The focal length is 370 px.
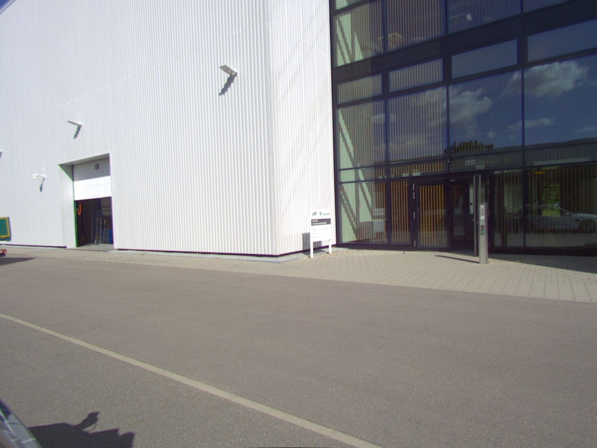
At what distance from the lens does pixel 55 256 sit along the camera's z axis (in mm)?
16394

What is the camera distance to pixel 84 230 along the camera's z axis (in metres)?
24.1

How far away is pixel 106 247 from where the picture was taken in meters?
19.9

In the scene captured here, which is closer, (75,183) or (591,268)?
(591,268)

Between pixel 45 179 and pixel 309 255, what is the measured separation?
16.8 m

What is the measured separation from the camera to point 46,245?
20.6m

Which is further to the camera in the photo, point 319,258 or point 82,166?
point 82,166

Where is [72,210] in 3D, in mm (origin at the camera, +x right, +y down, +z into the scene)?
(-12242, -742, 19996)

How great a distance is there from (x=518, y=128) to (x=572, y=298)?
7010 mm

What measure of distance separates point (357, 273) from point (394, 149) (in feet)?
20.5

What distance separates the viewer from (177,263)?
11.7m

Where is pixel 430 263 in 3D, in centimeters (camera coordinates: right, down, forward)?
(345, 101, 979)

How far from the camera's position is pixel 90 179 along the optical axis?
19067 mm

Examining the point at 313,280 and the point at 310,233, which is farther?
the point at 310,233

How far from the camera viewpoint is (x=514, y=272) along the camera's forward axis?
8.04m

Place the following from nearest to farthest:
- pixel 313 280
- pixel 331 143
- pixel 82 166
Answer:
1. pixel 313 280
2. pixel 331 143
3. pixel 82 166

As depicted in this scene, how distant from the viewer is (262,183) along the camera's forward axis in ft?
38.4

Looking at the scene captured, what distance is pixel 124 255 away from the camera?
15129 millimetres

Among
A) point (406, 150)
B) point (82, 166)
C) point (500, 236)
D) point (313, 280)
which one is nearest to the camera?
point (313, 280)

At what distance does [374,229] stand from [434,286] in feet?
29.2

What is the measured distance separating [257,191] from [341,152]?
475 centimetres

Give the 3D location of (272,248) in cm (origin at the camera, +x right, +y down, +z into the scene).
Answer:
(-82, 73, 1158)

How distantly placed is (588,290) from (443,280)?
233cm
